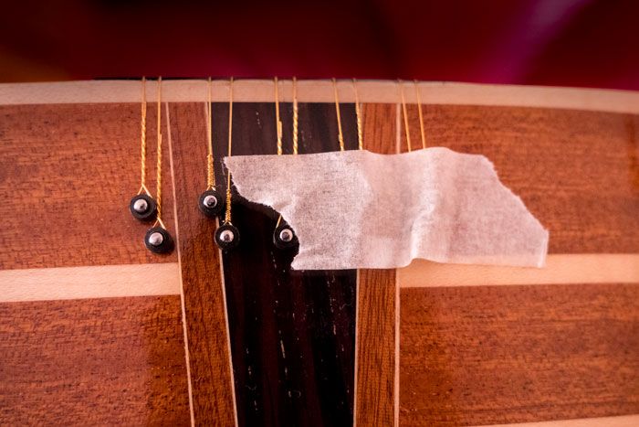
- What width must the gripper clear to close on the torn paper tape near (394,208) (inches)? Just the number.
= 1.0
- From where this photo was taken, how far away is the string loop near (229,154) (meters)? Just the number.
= 0.118
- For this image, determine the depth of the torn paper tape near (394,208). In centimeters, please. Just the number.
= 11.9
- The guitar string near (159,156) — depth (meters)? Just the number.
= 0.117
